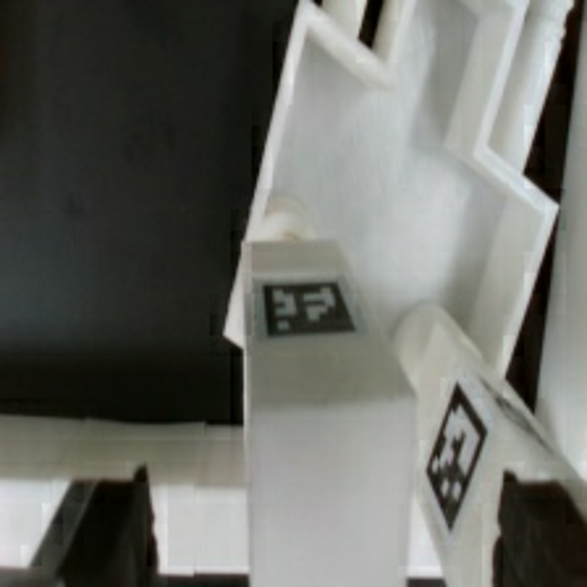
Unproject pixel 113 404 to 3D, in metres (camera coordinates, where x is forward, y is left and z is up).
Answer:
(0.179, 0.079, -0.028)

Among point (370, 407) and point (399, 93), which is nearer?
point (370, 407)

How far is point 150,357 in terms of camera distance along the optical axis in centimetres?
17.7

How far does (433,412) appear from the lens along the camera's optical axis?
0.446 feet

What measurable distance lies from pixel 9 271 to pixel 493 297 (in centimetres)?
19.9

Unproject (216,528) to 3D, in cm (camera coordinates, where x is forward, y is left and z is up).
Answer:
(15.6, 3.1, -5.1)

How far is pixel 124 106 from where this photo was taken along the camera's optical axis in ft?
0.530

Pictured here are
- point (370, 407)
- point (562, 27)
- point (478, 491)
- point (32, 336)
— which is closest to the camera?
point (370, 407)

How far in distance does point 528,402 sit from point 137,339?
0.174m

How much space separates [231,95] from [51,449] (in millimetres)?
106

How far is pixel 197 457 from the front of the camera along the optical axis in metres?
0.168

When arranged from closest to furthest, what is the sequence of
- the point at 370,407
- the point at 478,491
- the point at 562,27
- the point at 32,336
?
the point at 370,407 < the point at 478,491 < the point at 562,27 < the point at 32,336

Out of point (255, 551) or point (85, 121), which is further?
point (85, 121)

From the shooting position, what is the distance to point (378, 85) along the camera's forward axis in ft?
0.499

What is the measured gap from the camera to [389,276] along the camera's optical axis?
17.6 centimetres

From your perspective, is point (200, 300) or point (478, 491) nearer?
point (478, 491)

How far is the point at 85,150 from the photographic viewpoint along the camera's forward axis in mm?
163

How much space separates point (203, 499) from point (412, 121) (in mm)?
117

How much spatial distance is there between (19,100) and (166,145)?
55mm

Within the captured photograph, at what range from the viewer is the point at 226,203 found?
16.9cm

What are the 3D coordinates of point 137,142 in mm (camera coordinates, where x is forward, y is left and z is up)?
(164, 63, 32)

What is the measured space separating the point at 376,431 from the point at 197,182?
0.380 ft

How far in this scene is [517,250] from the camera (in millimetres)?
162
